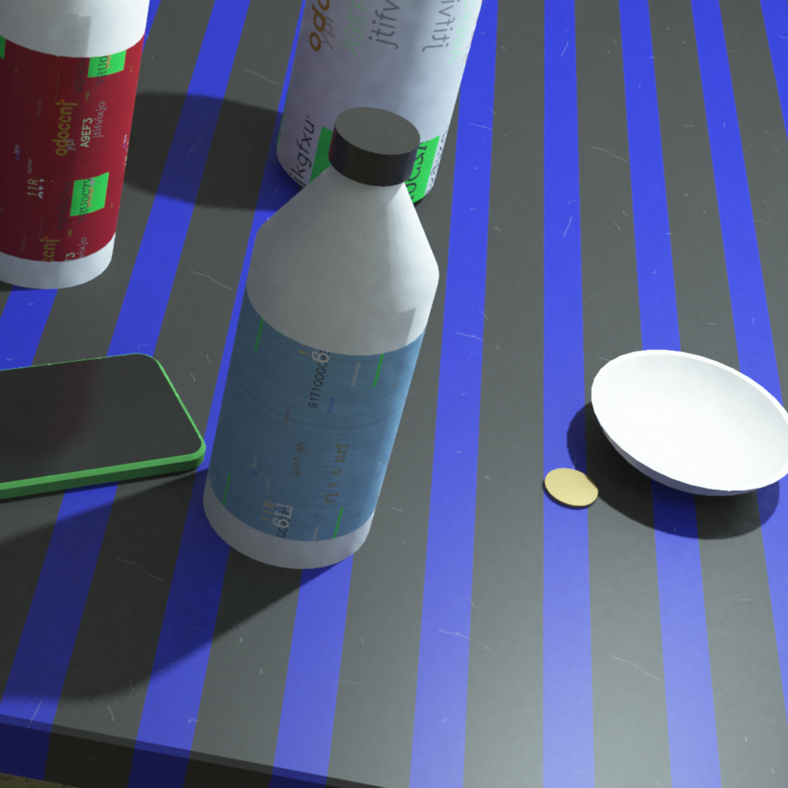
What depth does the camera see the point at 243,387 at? It's roughly 70.1 cm from the lens.
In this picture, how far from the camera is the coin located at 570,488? About 80.9 cm.
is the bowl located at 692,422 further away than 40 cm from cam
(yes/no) Yes
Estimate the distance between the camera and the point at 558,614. 75.0 cm or so.
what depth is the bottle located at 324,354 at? Around 67.3 cm.
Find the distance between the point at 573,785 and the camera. I'd estimate 68.3 cm.
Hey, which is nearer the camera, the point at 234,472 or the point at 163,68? Going with the point at 234,472.
